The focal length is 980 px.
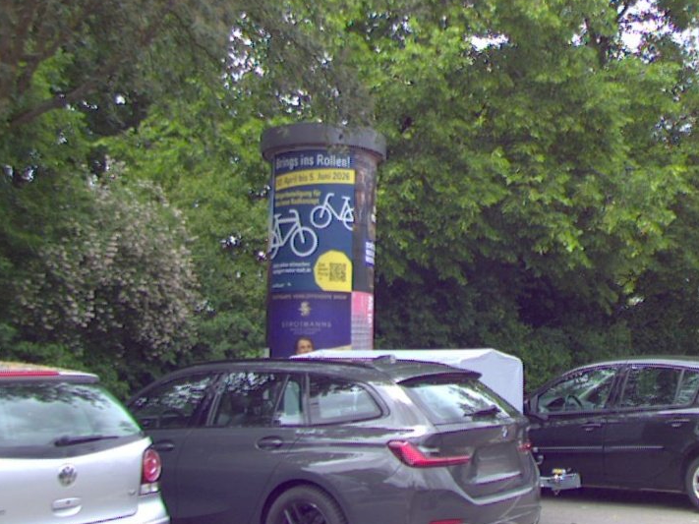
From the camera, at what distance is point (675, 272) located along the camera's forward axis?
2536 cm

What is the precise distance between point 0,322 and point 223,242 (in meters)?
5.43

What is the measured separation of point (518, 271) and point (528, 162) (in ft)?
17.7

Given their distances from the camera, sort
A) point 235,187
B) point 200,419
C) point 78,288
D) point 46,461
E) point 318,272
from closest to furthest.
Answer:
point 46,461 → point 200,419 → point 318,272 → point 78,288 → point 235,187

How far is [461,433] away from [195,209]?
520 inches

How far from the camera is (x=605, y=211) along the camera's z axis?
19.7m

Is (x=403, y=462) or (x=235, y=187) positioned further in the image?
(x=235, y=187)

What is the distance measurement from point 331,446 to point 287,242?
621 centimetres

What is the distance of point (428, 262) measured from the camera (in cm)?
1926

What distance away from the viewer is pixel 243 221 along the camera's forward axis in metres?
18.6

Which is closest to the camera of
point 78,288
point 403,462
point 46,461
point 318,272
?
point 46,461

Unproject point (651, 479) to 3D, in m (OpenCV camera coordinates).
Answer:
(2.99, 2.06, 9.46)

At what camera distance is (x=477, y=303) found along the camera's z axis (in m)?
20.7

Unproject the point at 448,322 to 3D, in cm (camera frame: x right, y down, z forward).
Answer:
(206, 122, 2011)

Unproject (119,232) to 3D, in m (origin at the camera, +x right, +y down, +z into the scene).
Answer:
(-3.55, -0.43, 15.29)

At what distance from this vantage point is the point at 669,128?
2784 centimetres

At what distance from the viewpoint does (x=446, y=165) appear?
19252 mm

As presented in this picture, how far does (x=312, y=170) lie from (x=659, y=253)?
14.5 m

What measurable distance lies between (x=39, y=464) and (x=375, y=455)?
81.5 inches

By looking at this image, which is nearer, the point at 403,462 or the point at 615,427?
the point at 403,462

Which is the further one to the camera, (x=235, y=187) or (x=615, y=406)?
(x=235, y=187)

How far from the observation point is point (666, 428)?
929cm

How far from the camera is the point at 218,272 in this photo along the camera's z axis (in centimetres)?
1833
